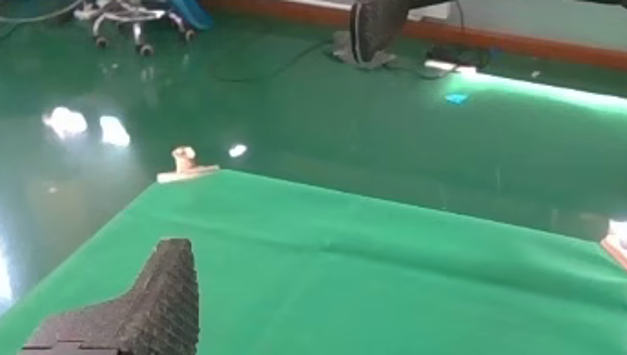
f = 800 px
Operator: Work out whether the spot at pixel column 431, row 101 or the spot at pixel column 616, row 215 is the more distant one.
Robot: the spot at pixel column 431, row 101
Operator: At what distance from the camera does the spot at pixel column 163, row 95 appear?
Robot: 10.3 feet
Operator: Quick one: the spot at pixel column 620, row 184 or the spot at pixel column 624, row 277, which is farther out from the camera?
Robot: the spot at pixel column 620, row 184
Operator: Give me the range from the camera to the spot at pixel column 70, row 233.
Robot: 7.8 feet
Operator: Can you tell how far the spot at pixel column 285, row 48 is from the camera?
Robot: 11.5 feet
Operator: Estimate the distance that separates the spot at pixel column 616, row 215 and the spot at pixel column 431, row 101.
Robot: 3.1 feet
